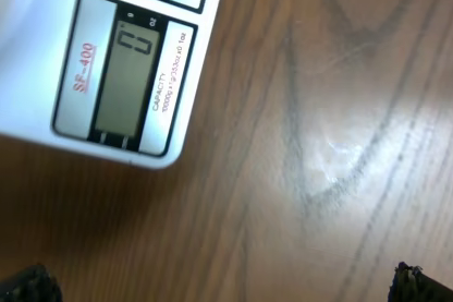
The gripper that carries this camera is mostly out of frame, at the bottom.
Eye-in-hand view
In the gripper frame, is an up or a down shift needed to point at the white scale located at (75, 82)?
Go up.
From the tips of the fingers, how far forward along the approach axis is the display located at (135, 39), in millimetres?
Around 107 mm to go.
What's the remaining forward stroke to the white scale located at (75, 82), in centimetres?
9.5 cm.
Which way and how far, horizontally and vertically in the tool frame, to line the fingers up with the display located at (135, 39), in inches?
The gripper should go 1.7 in to the left and 2.0 in up.
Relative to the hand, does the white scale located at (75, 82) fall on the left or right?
Looks like left.
